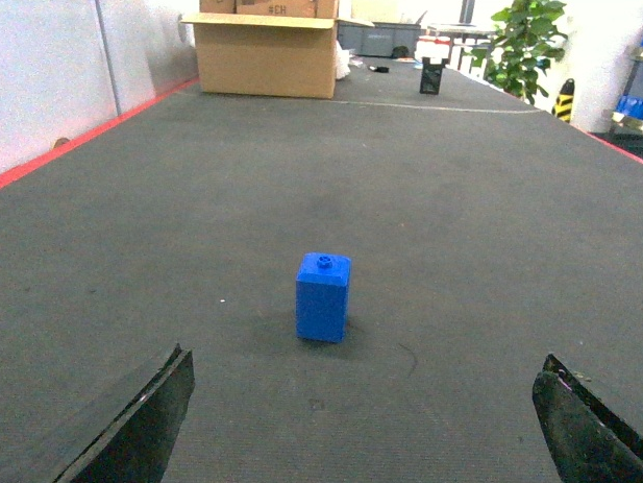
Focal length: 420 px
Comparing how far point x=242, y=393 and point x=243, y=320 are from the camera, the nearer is point x=242, y=393.
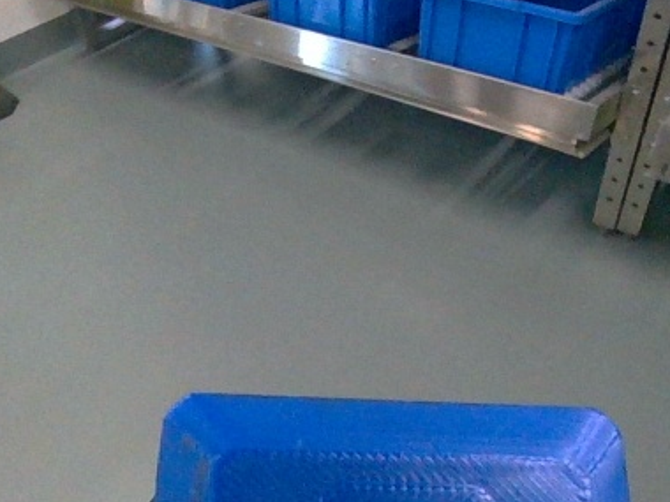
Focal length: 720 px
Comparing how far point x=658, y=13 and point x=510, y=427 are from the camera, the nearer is point x=510, y=427.
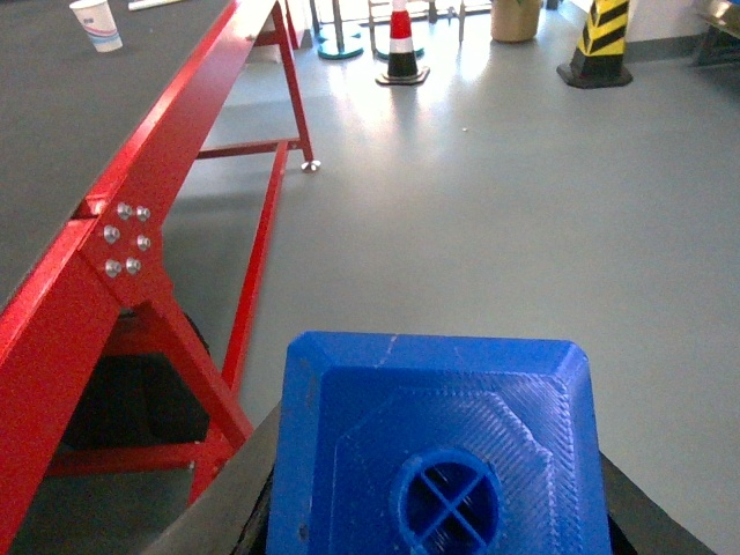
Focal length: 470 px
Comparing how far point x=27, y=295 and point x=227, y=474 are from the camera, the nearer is point x=227, y=474.
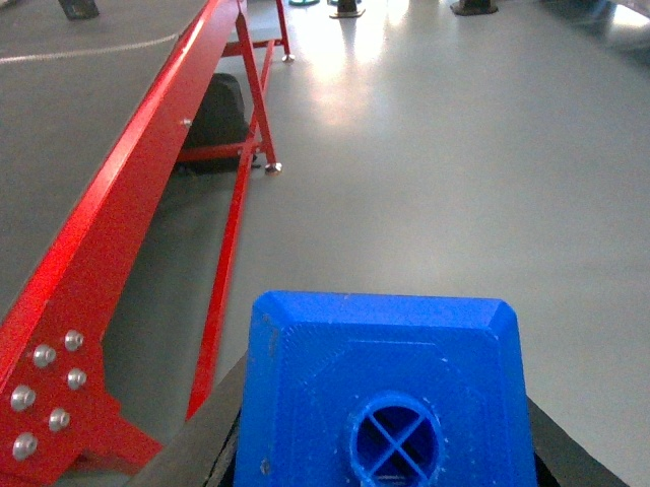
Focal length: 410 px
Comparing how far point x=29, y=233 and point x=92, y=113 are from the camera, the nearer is point x=29, y=233.
